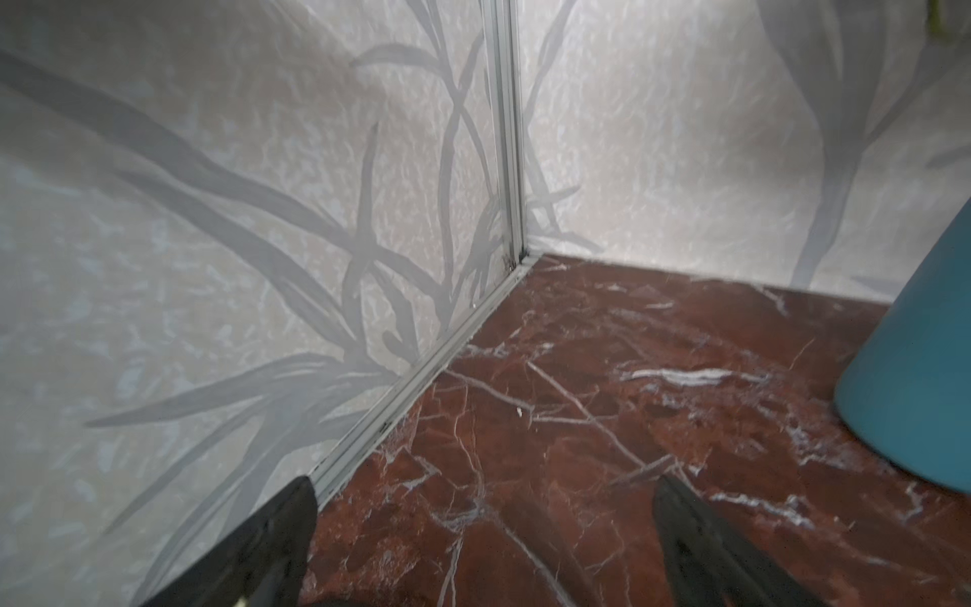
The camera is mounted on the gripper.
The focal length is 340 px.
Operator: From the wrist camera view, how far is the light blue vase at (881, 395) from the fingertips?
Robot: 30.7 cm.
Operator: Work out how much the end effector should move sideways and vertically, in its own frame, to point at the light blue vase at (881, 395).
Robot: 27.4 cm to the right, then 7.1 cm down.
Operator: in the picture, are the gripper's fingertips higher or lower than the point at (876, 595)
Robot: Higher.
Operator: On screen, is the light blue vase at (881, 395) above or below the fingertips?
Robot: Above.
